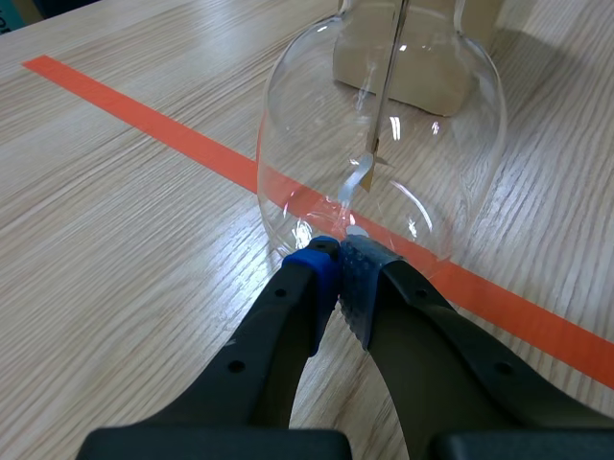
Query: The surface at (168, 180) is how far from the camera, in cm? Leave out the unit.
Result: 20.7
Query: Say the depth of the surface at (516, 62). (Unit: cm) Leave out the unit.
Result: 30.4
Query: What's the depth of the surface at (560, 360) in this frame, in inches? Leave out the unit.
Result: 5.9
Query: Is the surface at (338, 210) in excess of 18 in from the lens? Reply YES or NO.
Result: NO
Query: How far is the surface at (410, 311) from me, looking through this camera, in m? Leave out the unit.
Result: 0.105
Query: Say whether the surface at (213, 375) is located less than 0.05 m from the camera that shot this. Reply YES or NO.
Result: NO
